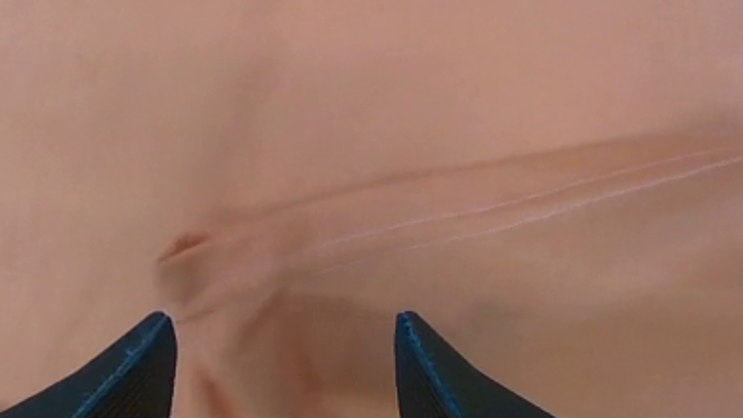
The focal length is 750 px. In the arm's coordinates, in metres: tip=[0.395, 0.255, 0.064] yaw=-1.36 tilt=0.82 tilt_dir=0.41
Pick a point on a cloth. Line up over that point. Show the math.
Cloth: pixel (528, 58)
Where the gripper would land: (325, 297)
Gap right in the picture ≈ 0.050 m
Gap up in the picture ≈ 0.058 m
Picture right, in the arm's axes = (cos(yaw), sin(yaw)) = (cos(-1.36), sin(-1.36)) = (0.209, -0.978)
Picture up, in the arm's axes = (-sin(yaw), cos(yaw)) = (0.978, 0.209)
Move = gap right × picture right + gap up × picture up = 0.050 × (0.209, -0.978) + 0.058 × (0.978, 0.209) = (0.067, -0.037) m
Target = tip + move = (0.395, 0.255) + (0.067, -0.037) = (0.462, 0.218) m
Distance to move = √(0.067² + (-0.037)²) = 0.077 m
Already lined up (within 0.02 m)? 0.077 ≥ 0.02, so no
